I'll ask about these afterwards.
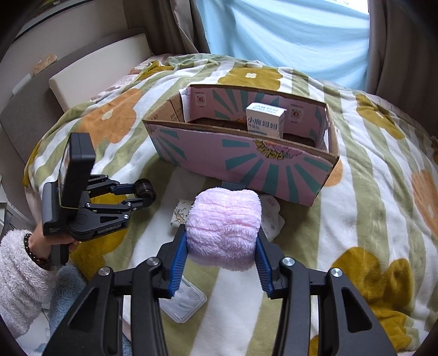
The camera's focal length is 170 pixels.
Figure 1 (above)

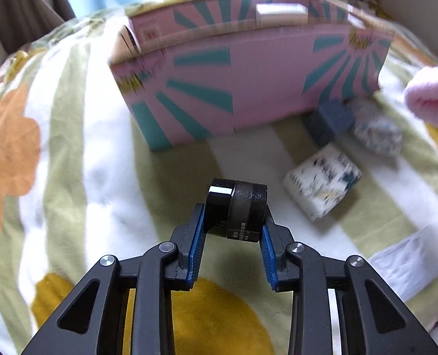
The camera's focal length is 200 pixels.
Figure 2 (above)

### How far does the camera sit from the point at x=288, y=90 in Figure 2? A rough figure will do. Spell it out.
Seventeen centimetres

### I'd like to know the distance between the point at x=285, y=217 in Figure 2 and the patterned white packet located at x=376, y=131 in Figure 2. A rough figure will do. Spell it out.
Fourteen centimetres

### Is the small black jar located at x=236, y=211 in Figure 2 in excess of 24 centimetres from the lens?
No

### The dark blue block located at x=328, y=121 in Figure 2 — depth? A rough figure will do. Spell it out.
Seventeen centimetres

